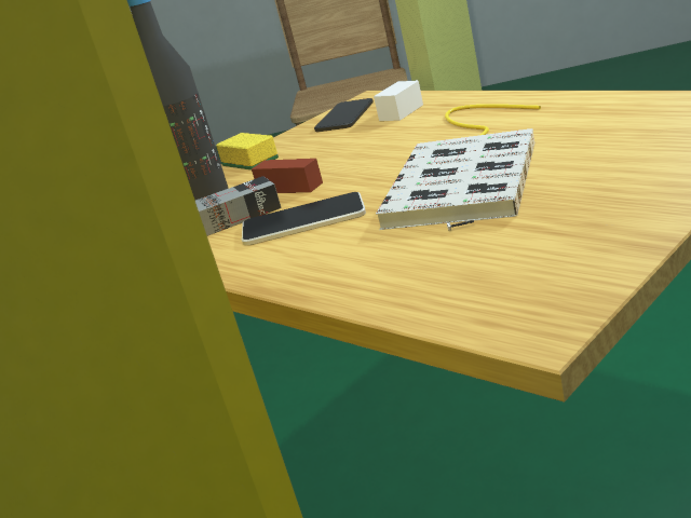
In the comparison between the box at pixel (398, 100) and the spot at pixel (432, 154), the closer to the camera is the spot at pixel (432, 154).
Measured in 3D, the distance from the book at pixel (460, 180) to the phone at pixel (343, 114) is 49.8 centimetres.
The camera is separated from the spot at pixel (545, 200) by 94.8 centimetres.
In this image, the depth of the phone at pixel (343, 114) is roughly 145.8 centimetres.
